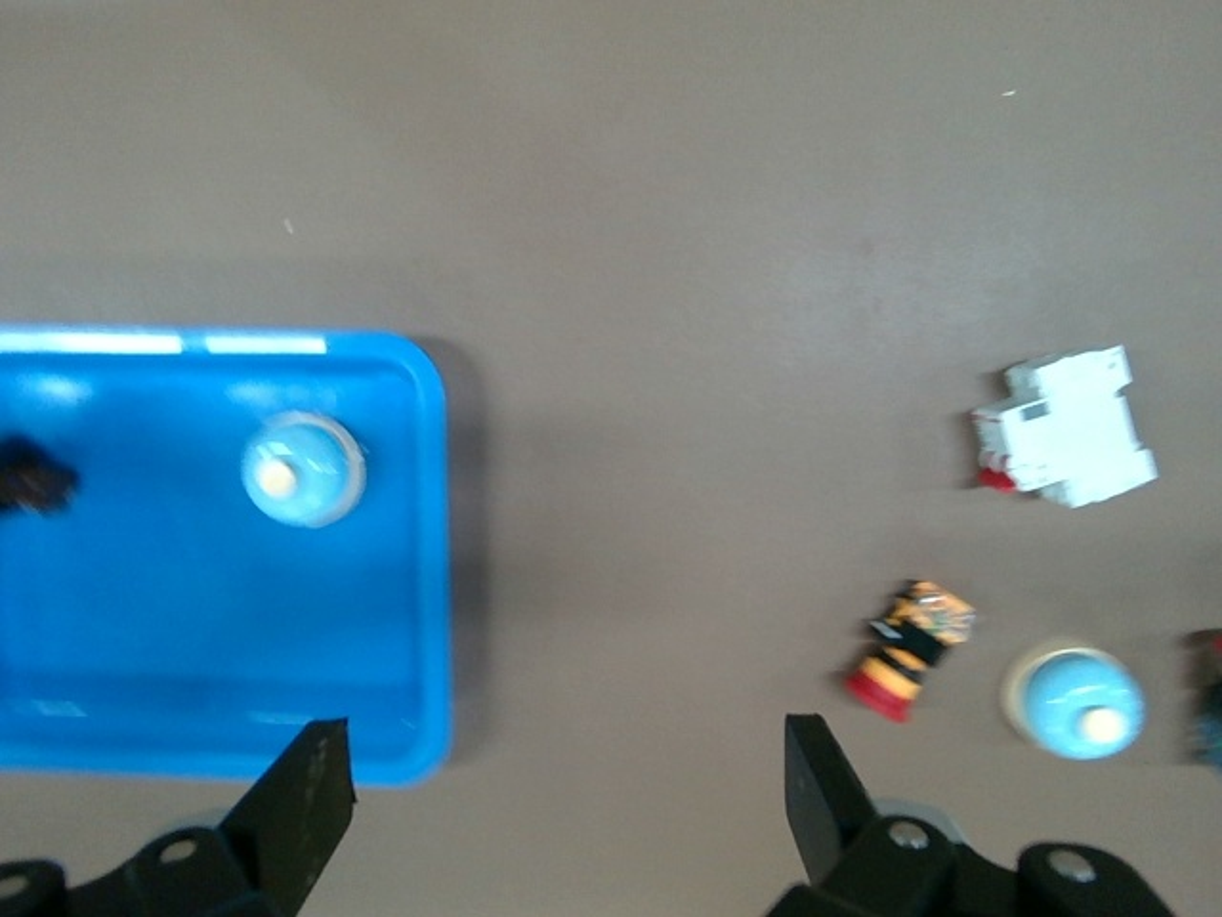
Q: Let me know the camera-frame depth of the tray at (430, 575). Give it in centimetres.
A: Roughly 41.3 centimetres from the viewpoint.
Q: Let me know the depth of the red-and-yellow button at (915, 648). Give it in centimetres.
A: Roughly 40.6 centimetres from the viewpoint.
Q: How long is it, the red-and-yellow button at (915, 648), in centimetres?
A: I'd guess 7.7 centimetres.
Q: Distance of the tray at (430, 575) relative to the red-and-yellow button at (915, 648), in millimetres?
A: I'd say 272 millimetres.
